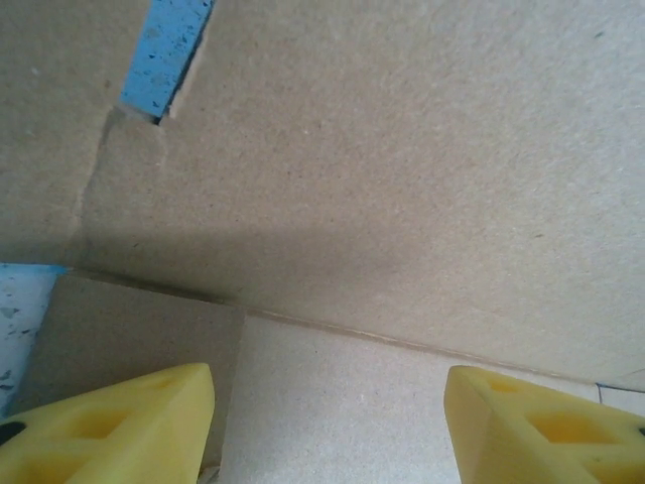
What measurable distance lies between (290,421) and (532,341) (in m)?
0.105

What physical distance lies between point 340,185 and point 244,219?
0.022m

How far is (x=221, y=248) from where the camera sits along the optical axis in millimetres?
92

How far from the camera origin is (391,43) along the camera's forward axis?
55 millimetres

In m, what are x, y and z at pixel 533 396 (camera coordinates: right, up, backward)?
(0.040, -0.029, -0.073)

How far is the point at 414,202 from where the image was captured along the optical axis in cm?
8.3

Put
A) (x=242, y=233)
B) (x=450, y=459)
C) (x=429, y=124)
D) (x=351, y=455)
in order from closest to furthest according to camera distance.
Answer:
(x=429, y=124) → (x=242, y=233) → (x=351, y=455) → (x=450, y=459)

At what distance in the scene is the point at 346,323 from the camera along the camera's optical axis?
0.438 feet

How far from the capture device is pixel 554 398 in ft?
0.237

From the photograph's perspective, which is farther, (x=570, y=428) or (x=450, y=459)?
(x=450, y=459)

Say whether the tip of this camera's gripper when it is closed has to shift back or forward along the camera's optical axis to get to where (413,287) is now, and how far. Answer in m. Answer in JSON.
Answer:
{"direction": "forward", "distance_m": 0.022}

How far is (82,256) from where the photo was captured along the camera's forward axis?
90mm

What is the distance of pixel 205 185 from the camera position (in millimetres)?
75

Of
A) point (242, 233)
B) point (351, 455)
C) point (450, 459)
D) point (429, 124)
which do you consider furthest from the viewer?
point (450, 459)

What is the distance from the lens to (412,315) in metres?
0.131

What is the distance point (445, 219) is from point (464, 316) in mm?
59

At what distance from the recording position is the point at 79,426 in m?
0.069

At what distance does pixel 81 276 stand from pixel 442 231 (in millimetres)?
89

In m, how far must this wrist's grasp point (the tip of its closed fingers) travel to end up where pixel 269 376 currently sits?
0.031

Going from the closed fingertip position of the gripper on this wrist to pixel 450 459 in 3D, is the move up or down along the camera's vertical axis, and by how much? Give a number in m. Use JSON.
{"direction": "down", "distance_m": 0.052}

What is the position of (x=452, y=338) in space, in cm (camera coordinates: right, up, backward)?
(5.0, -3.7, -15.1)

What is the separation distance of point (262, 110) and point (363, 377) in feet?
0.347

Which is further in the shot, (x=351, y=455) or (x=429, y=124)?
(x=351, y=455)

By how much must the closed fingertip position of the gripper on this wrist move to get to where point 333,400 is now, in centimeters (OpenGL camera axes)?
(0.2, -1.8, -3.6)

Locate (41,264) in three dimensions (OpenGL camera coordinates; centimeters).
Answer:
(-6.6, -0.5, -9.2)

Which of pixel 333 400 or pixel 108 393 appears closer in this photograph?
pixel 108 393

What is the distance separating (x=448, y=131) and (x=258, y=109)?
0.033 meters
